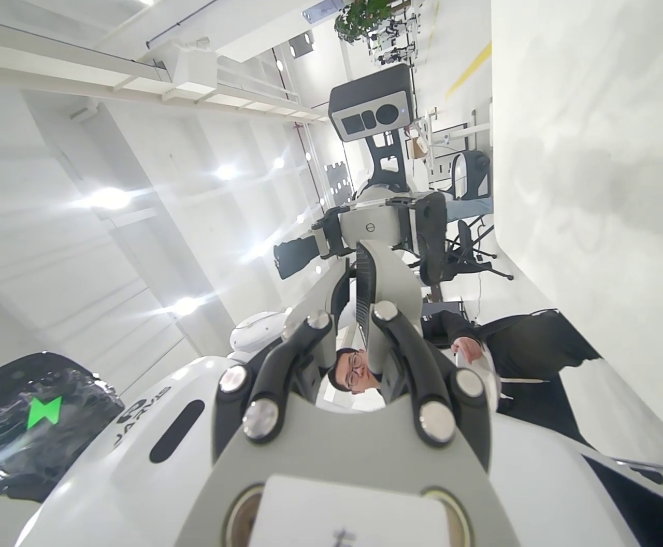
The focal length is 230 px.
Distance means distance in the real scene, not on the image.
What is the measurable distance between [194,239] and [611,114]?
465.1 cm

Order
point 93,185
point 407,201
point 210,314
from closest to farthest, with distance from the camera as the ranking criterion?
point 407,201 → point 93,185 → point 210,314

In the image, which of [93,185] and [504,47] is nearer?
[504,47]

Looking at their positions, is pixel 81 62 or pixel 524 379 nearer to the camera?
pixel 524 379

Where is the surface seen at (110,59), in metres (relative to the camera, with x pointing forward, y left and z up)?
(2.519, 2.654, 2.156)

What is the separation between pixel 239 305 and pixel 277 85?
5.796 meters

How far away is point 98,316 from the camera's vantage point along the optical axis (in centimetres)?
273.5

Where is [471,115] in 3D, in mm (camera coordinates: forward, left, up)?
(2711, -1413, 1654)

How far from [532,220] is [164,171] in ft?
15.920

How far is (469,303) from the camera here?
12.373ft

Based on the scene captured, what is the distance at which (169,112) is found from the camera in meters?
3.933

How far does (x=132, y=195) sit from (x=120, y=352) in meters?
2.117

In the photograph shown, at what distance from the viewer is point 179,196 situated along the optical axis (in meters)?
3.813

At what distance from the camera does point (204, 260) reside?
13.101ft

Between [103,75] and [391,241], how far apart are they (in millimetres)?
4115

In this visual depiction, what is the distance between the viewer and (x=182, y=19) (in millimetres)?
2790

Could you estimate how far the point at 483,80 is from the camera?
2287 millimetres

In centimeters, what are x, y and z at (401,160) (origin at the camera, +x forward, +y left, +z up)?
(25.9, -5.6, 10.7)

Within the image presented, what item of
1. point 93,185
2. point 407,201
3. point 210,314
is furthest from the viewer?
point 210,314

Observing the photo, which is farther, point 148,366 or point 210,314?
point 210,314

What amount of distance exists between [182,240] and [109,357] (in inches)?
68.93

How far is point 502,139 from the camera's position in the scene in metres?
0.442

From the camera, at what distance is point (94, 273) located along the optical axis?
2.772 m
